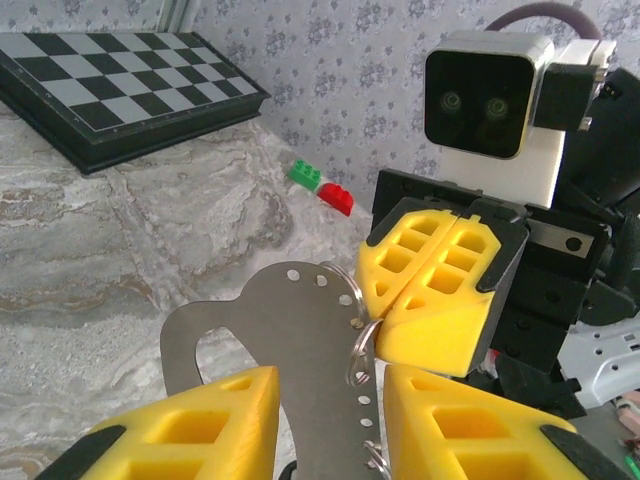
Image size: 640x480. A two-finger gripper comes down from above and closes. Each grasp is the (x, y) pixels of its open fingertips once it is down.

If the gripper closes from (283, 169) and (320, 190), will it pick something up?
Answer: Yes

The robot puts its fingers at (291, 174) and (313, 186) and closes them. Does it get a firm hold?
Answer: No

